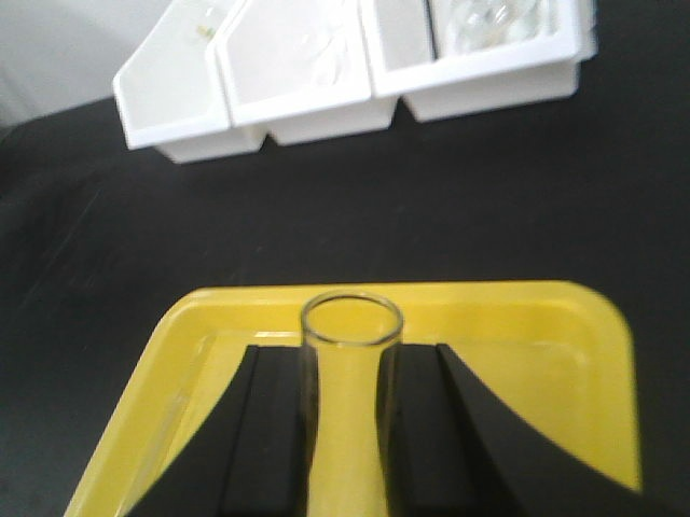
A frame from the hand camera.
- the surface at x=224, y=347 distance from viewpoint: 16 inches.
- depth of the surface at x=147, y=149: 28 inches.
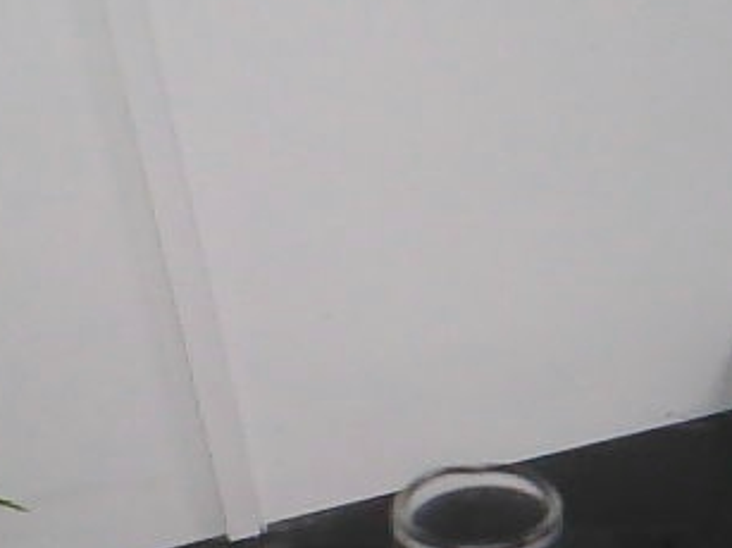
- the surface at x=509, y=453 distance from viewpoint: 37 inches.
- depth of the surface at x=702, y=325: 37 inches.
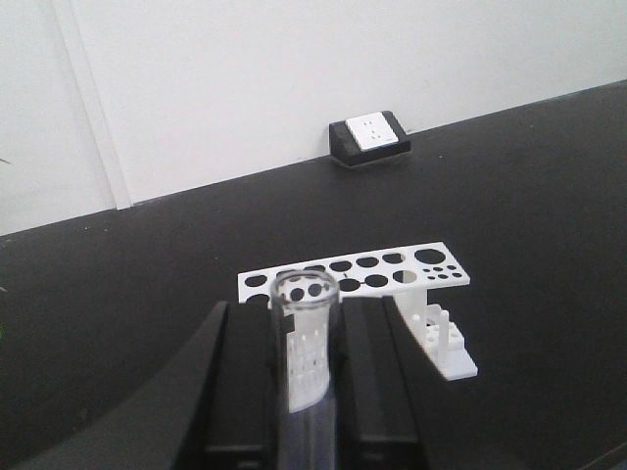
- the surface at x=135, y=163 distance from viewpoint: 35 inches.
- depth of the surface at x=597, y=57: 49 inches.
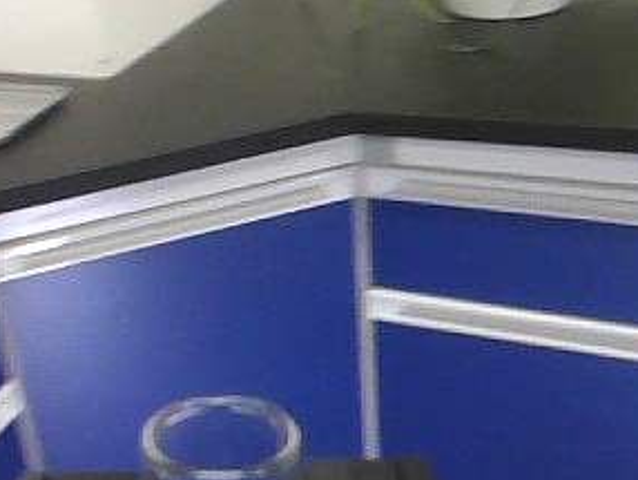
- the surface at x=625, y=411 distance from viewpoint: 45 inches.
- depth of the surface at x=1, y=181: 37 inches.
